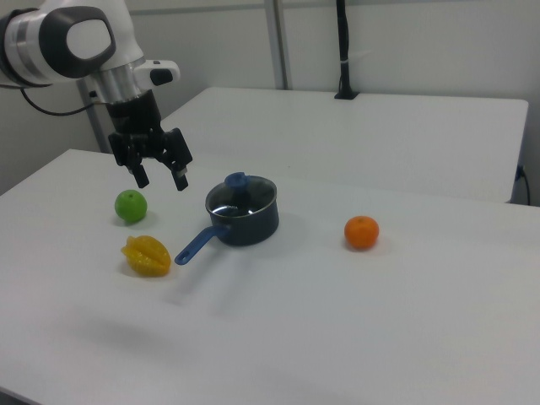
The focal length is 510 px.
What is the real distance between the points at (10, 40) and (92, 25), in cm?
10.7
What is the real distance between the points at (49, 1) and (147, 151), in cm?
25.4
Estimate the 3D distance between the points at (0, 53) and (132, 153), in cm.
24.1
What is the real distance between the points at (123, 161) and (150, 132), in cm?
10.5
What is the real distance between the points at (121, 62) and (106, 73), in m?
0.027
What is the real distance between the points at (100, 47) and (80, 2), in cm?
6.3
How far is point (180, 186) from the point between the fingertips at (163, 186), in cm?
5.1
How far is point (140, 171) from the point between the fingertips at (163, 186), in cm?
5.1
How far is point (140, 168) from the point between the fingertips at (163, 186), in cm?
5.4
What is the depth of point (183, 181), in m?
0.841
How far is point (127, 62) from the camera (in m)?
0.754
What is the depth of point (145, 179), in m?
0.904
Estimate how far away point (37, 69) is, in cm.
66.8
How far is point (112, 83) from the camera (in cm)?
75.2
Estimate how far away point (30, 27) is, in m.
0.648
